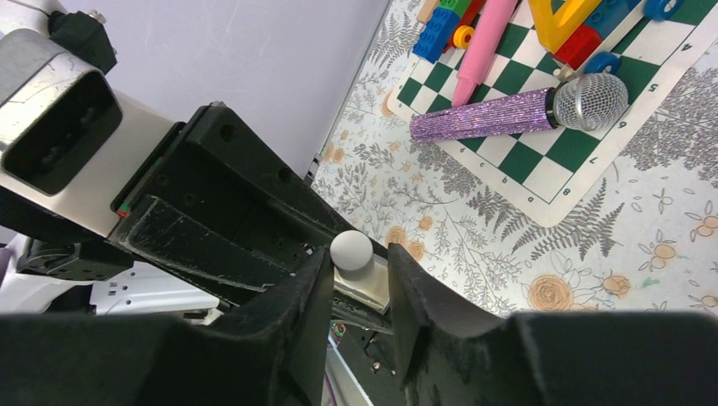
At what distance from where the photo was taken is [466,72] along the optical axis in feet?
1.438

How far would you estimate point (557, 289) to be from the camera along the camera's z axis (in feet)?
1.123

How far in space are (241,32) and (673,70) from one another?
58.8cm

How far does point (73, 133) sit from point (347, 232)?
10.8 cm

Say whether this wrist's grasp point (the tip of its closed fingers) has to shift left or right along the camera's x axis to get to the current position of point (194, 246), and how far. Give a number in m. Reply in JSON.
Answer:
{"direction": "left", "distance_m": 0.068}

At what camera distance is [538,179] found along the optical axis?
375mm

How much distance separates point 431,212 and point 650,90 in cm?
25.2

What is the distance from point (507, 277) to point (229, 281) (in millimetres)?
309

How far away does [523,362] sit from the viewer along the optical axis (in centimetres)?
3.2

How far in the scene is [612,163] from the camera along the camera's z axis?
0.328 m

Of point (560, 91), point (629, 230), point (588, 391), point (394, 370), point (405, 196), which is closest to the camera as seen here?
point (588, 391)

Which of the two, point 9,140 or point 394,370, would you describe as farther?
point 394,370

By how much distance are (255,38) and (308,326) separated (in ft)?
2.154

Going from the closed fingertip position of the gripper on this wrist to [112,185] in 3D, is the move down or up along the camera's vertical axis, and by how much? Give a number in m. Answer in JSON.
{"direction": "up", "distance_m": 0.027}

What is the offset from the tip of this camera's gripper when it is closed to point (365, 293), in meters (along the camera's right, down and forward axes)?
(0.002, 0.021, 0.015)

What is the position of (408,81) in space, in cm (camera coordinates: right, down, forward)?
(7.0, -19.1, 55.5)

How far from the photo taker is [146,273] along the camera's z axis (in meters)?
0.443

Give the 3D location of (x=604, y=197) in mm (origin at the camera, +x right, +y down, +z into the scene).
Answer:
(219, -9, 328)

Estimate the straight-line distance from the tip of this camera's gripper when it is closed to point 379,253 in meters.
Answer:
0.027

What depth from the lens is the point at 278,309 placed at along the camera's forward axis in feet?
0.265

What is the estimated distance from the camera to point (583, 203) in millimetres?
340

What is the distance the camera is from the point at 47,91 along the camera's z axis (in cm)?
10.8

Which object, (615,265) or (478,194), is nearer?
(615,265)

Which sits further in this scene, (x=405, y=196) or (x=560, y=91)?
(x=405, y=196)

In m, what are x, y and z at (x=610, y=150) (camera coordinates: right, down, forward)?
(0.227, -0.051, 0.331)

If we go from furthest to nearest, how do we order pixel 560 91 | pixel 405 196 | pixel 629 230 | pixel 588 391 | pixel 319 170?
1. pixel 319 170
2. pixel 405 196
3. pixel 560 91
4. pixel 629 230
5. pixel 588 391

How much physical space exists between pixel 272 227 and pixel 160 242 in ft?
0.210
